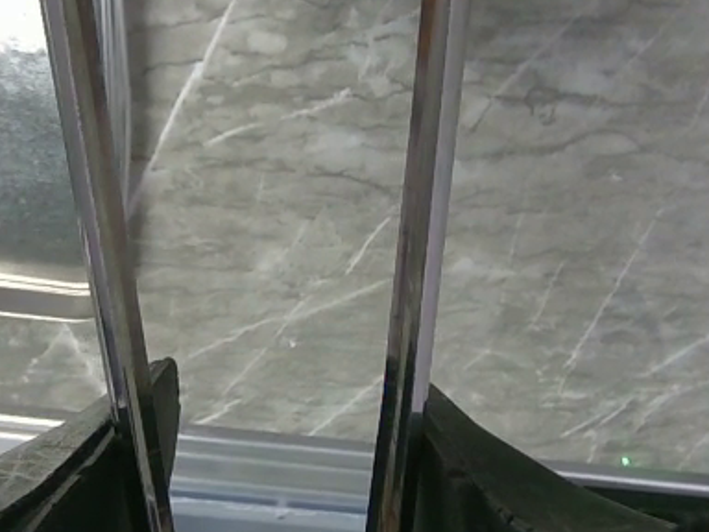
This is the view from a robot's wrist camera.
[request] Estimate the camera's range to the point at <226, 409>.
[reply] It's about 12.9 inches away.
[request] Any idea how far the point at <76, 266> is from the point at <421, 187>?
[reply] approx 7.0 inches
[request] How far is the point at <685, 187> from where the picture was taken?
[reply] 9.1 inches, roughly.
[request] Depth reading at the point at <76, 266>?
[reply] The camera is 10.0 inches from the point at <76, 266>.
